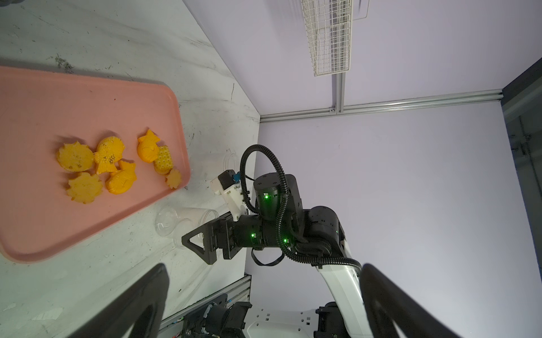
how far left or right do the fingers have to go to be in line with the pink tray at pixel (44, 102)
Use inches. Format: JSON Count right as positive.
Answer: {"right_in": -11.6}
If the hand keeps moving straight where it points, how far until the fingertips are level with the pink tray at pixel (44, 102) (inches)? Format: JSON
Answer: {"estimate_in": 7.7}
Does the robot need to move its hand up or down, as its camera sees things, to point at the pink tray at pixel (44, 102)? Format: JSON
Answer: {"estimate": "up"}
